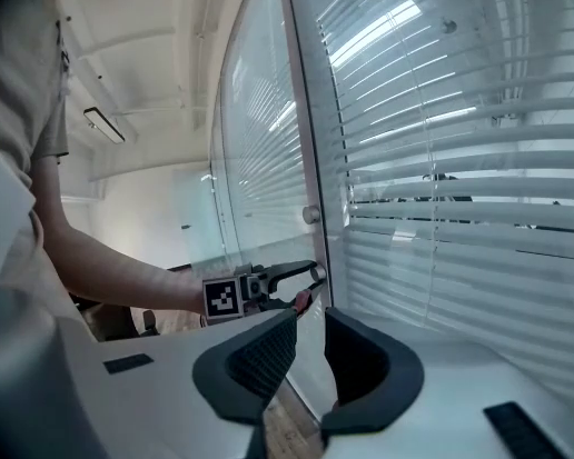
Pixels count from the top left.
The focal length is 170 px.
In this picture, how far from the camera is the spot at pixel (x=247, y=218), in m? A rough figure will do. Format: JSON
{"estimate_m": 0.9}

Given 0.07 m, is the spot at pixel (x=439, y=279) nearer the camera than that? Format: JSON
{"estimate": false}

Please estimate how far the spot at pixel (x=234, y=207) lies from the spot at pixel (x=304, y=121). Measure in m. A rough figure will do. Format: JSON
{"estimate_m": 1.1}

